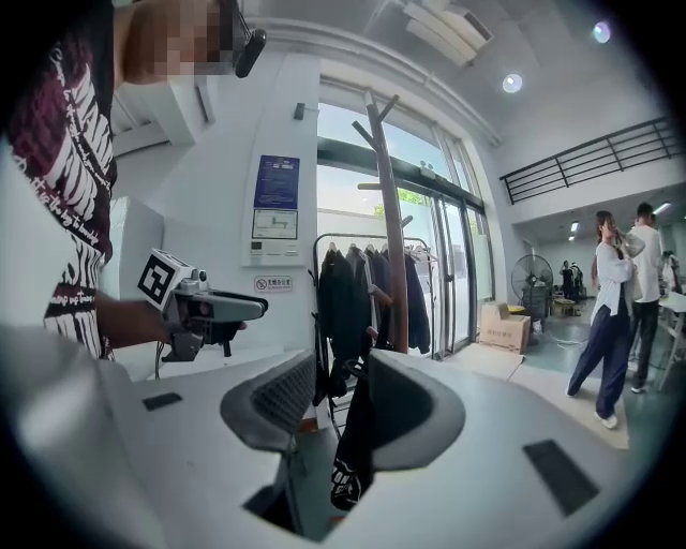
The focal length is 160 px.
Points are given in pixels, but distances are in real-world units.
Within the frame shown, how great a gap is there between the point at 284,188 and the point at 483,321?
3196mm

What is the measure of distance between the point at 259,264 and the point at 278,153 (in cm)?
86.1

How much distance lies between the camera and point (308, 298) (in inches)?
41.73

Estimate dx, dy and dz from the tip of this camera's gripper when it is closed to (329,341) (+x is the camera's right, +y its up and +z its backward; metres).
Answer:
(-0.086, -0.419, -0.953)

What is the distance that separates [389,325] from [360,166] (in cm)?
183.0

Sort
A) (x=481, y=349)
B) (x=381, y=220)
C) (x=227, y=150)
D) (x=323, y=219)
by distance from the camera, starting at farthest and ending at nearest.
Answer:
(x=481, y=349) > (x=381, y=220) > (x=323, y=219) > (x=227, y=150)

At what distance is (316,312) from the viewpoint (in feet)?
3.423

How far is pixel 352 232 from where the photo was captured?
1.585 m

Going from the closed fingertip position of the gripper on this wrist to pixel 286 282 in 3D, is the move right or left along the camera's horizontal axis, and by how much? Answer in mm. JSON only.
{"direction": "left", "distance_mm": 362}

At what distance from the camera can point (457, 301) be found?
2112mm

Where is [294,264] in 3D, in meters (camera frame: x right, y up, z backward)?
(-0.319, 0.056, -1.029)

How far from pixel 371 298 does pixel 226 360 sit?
91.3 centimetres

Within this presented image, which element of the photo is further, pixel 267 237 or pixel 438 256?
pixel 438 256

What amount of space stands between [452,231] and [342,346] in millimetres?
2391

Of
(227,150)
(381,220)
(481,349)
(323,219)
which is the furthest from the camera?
(481,349)

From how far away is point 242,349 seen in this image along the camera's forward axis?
2.933 feet

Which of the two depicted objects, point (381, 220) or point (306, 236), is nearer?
point (306, 236)

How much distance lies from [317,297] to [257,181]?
2.989 ft

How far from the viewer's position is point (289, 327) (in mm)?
1009

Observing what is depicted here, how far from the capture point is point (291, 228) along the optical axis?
103.2cm

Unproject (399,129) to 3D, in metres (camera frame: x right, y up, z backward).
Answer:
(0.943, 2.416, -2.104)

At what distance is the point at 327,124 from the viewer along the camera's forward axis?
62.46 inches

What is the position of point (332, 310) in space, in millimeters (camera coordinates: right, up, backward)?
(-63, -230, -971)

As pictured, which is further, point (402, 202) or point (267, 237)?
point (402, 202)

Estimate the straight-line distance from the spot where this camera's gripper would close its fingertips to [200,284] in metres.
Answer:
0.257

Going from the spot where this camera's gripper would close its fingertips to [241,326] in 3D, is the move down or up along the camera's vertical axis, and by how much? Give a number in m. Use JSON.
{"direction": "down", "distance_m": 0.043}

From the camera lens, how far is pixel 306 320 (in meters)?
1.045
